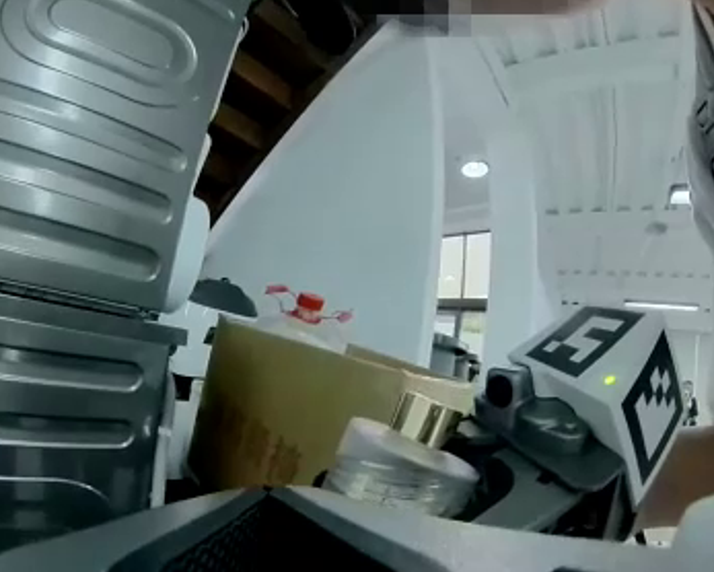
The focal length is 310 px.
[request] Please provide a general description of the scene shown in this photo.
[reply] The photo shows a cluttered indoor space with ribbed, silver-coloured metal panels on the left and a brown cardboard container in the middle, behind a clear item and a shiny gold cap. To the right is a white device bearing black-and-white square markers, and a dark staircase rises beside a white wall in the background.
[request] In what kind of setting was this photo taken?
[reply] It was taken indoors, in a bright space with white walls and a high white ceiling.
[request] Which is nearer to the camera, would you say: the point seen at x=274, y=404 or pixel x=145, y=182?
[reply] pixel x=145, y=182
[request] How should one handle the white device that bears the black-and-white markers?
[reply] It should be held without covering or scratching its printed markers, as a camera may need to see them clearly.
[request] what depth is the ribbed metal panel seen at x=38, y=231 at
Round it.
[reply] approximately 27 centimetres
